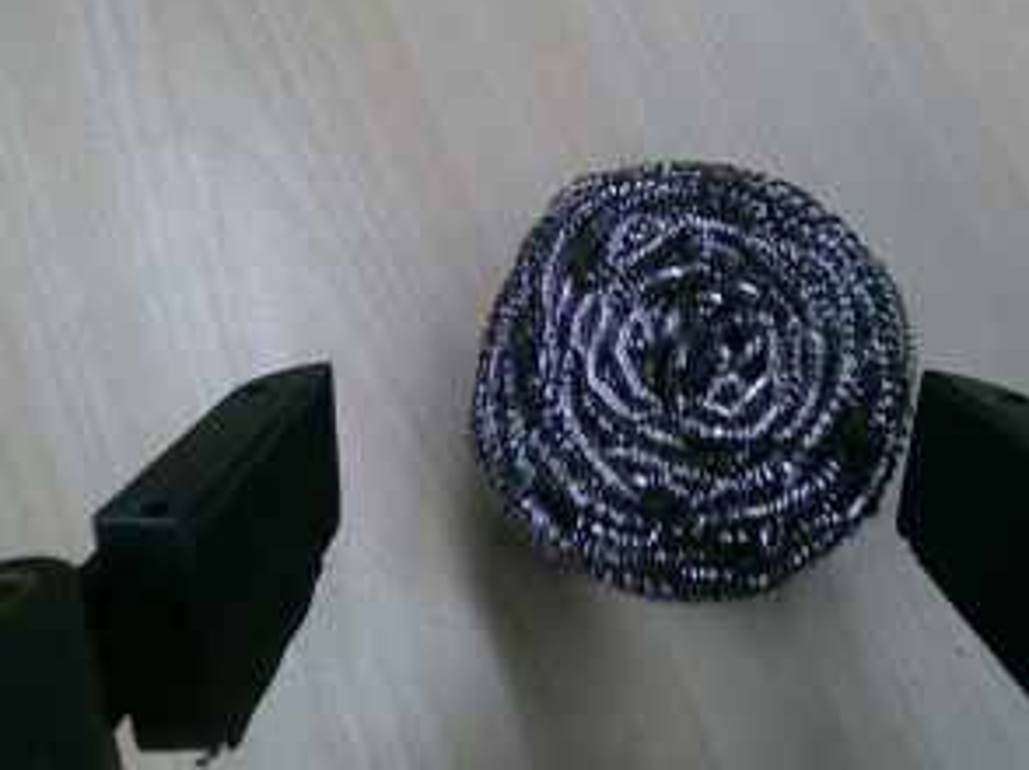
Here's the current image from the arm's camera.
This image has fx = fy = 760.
How much jaw opening does the round steel-wool scourer require? Tell me briefly.
=> That'd be about 5.3 centimeters.
Give me the range from the camera to the round steel-wool scourer. Tell me briefly.
=> 9.1 centimeters from the camera.
